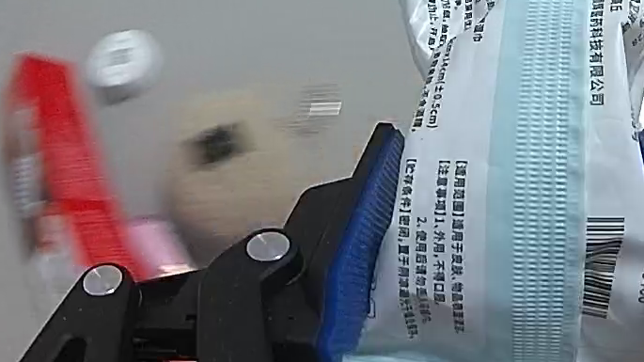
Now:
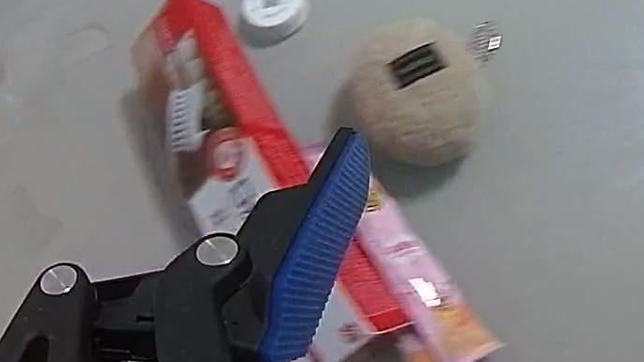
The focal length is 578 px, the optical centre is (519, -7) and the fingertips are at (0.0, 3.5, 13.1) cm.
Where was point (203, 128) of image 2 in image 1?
[39, 198]
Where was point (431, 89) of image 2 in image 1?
[234, 174]
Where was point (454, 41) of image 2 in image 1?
[268, 118]
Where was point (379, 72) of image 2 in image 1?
[190, 152]
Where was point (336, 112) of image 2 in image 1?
[170, 178]
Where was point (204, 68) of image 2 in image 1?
[42, 138]
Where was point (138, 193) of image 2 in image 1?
[9, 246]
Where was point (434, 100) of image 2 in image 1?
[235, 185]
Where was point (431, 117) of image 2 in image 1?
[228, 204]
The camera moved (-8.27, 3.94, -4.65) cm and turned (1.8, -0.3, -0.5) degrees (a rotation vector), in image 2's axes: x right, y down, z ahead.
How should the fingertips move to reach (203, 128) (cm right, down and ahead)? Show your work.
Same point in image 1: (39, 198)
Lens distortion: too large to triangulate
Estimated depth ≈ 23.8 cm
Right of the camera ≈ -14.9 cm
Down from the camera ≈ 6.4 cm
From the fingertips = (right, down, depth) − fingertips = (-14.9, 6.4, 23.8) − (0.0, 3.5, 13.1) = (-14.9, 2.9, 10.7) cm
Would closing now pinch that exact spot? no
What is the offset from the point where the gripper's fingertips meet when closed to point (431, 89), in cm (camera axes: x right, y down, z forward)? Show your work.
Same point in image 1: (234, 174)
Lens distortion: too large to triangulate
Estimated depth ≈ 26.4 cm
Right of the camera = (x − centre x) × depth / focal length = (431 − 519) × 26.4 / 578 = -4.0 cm
Down from the camera = (y − centre y) × depth / focal length = (89 − (-7)) × 26.4 / 578 = 4.4 cm
From the fingertips = (right, down, depth) − fingertips = (-4.0, 4.4, 26.4) − (0.0, 3.5, 13.1) = (-4.0, 0.9, 13.3) cm
Would closing now pinch that exact spot? no
